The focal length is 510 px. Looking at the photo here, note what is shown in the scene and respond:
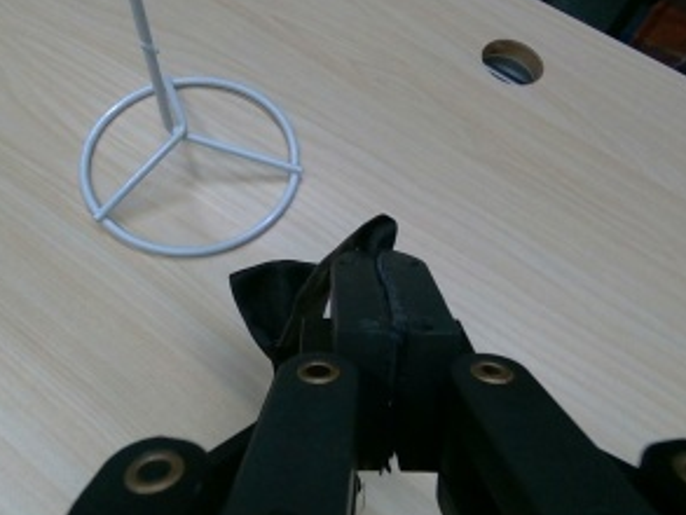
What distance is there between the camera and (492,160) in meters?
0.353

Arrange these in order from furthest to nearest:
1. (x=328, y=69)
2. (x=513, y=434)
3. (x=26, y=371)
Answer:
(x=328, y=69) > (x=26, y=371) > (x=513, y=434)

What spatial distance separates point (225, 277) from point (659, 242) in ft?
0.921

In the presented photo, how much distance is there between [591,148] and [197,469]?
381 millimetres

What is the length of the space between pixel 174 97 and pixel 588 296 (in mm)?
288

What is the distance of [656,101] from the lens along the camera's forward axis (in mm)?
399

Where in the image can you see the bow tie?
(272, 305)

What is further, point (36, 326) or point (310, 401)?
point (36, 326)

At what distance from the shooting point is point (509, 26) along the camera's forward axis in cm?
41.7

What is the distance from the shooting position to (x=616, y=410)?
0.286 meters

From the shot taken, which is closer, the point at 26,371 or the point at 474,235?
the point at 26,371

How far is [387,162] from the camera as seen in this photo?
342 millimetres

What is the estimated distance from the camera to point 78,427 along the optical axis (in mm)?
248

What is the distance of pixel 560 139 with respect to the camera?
0.369 metres

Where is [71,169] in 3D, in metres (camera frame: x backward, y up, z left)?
(-0.311, 0.055, 0.169)

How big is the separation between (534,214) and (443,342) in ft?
0.931

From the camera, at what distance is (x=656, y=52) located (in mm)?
956

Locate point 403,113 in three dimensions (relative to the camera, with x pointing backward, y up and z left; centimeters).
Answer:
(-36.2, 10.2, -4.3)
